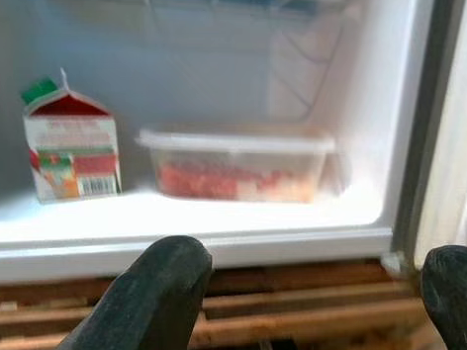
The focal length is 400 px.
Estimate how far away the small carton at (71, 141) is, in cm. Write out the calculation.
True size: about 9.7 cm
Edge pixels: (64, 82), (78, 198)
Size in the image = sqrt((78 - 64)^2 + (198 - 82)^2) = 117 px
Distance from the camera = focal length * true size / size in the image = 400 * 9.7 / 117 = 33.2 cm
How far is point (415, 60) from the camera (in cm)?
31.3
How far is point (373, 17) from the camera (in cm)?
35.6
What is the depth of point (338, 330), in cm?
29.5
